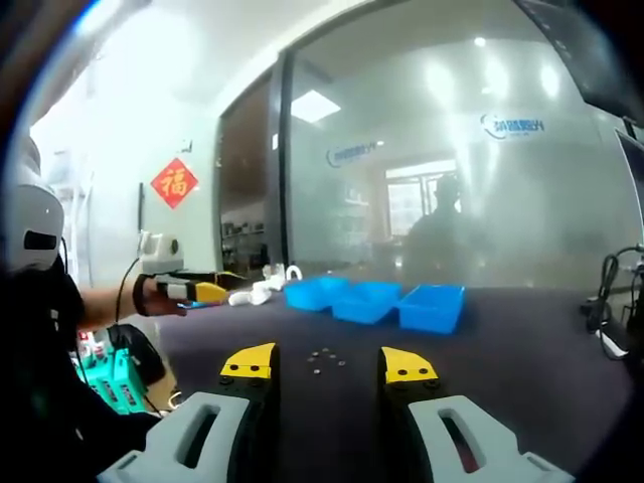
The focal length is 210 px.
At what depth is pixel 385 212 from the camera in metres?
0.748

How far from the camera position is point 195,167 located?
146.9 cm

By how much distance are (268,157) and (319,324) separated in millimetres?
953

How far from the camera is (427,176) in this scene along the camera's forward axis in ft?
2.095

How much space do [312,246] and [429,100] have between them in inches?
31.33

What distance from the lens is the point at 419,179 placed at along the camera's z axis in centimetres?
65.6

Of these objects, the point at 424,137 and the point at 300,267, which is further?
the point at 300,267

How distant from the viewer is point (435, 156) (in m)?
0.610

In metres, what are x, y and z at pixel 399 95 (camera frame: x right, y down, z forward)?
(0.254, -0.591, 0.639)

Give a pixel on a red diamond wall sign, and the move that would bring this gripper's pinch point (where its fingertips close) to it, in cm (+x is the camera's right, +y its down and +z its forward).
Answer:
[174,182], offset (-133.0, -60.1, 121.8)

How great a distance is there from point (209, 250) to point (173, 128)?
1.183 meters

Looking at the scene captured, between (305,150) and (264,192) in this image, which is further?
(264,192)

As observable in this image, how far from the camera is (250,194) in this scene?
4.554 ft

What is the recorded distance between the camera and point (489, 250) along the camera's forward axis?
1.766 feet

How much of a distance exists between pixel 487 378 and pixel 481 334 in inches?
5.31

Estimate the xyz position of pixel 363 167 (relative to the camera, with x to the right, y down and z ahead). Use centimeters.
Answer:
(11.5, -31.3, 77.9)

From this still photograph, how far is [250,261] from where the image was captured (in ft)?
4.909

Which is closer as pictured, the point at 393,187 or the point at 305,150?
the point at 393,187
